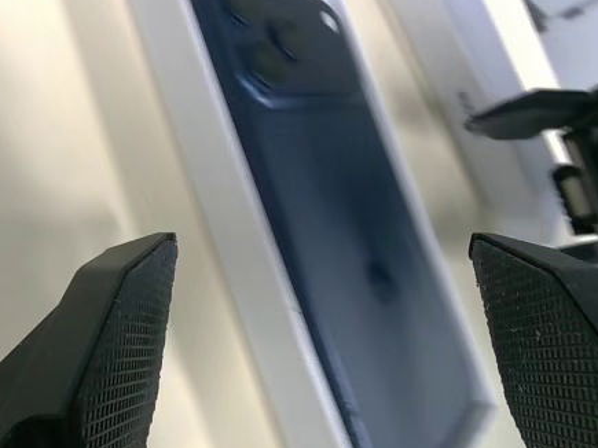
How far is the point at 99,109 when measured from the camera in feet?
0.464

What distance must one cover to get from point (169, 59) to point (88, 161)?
1.70 inches

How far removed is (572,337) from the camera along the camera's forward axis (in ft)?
0.233

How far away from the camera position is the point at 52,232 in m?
0.120

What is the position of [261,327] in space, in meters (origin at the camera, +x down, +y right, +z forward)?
(0.029, -0.010, 0.151)

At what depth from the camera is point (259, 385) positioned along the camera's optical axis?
0.151m

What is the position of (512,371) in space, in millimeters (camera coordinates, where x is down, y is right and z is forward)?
(24, 35, 90)

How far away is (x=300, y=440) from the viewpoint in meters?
0.151

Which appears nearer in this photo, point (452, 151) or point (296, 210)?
point (296, 210)

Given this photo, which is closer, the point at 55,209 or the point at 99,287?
the point at 99,287

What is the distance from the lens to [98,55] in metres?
0.147

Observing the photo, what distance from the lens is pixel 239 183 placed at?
0.150 m

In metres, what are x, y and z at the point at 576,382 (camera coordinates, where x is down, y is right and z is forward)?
(0.020, 0.035, 0.070)

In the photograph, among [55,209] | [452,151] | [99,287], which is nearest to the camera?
[99,287]

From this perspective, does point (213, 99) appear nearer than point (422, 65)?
Yes

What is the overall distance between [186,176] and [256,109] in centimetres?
3.1

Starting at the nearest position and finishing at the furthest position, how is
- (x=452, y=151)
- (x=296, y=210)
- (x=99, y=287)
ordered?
(x=99, y=287), (x=296, y=210), (x=452, y=151)

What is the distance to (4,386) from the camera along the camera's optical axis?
0.060 metres

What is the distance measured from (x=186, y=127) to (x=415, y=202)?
0.386 ft

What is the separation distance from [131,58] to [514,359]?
12.9cm

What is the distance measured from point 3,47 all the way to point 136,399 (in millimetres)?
96

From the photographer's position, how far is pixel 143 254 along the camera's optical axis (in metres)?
0.086

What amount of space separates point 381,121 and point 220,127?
0.100 m
